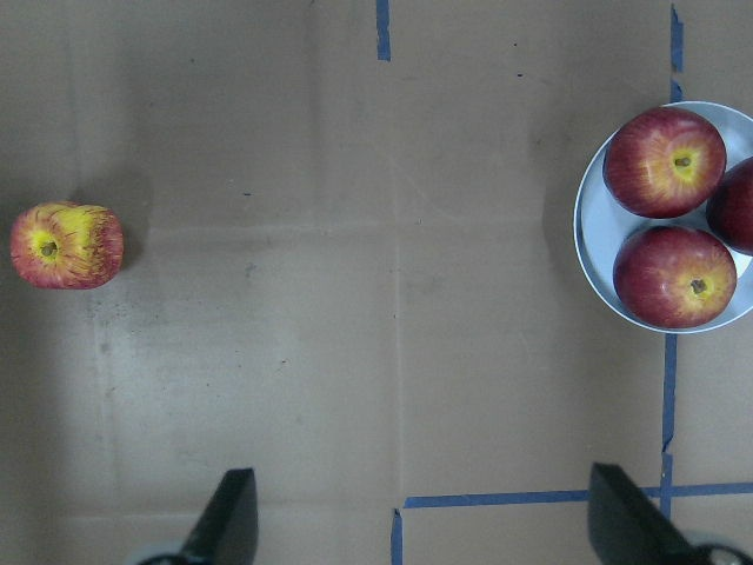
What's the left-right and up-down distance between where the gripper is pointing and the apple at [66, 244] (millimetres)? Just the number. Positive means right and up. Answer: [-231, 63]
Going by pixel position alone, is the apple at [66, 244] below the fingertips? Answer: no
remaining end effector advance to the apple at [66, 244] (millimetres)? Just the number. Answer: 223
